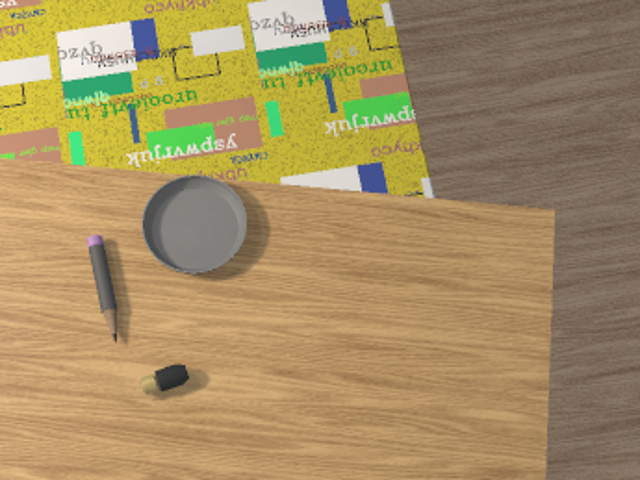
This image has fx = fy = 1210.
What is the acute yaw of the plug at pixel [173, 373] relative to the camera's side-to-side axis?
Roughly 20°
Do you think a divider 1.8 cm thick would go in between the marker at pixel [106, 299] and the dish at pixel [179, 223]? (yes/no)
Yes
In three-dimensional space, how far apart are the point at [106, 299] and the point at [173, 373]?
Roughly 9.0 cm
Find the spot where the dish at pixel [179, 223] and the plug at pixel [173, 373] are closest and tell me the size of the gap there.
Roughly 8.1 cm
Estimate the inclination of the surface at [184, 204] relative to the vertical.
Roughly 90°
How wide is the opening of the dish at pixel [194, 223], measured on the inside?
Roughly 9.0 cm
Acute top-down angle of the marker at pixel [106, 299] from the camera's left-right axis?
Roughly 76°
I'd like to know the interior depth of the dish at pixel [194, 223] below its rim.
Roughly 1.2 cm
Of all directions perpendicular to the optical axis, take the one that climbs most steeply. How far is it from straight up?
Roughly 69°
